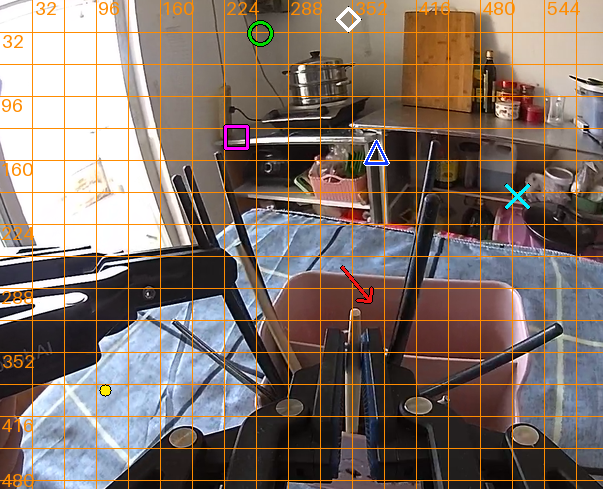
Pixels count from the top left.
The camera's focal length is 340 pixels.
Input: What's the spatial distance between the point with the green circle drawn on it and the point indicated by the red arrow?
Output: ~168cm
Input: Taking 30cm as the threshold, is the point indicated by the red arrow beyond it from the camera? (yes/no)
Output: No.
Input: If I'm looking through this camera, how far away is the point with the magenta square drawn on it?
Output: Approximately 142cm.
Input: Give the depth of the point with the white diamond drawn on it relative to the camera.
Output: The depth is 133cm.
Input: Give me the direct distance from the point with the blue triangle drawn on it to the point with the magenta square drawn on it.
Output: Best guess: 63cm.
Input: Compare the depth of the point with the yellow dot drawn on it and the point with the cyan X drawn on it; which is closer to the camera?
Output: It's the point with the yellow dot drawn on it.
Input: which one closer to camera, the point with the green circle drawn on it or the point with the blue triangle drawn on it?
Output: The point with the blue triangle drawn on it is the nearer one.
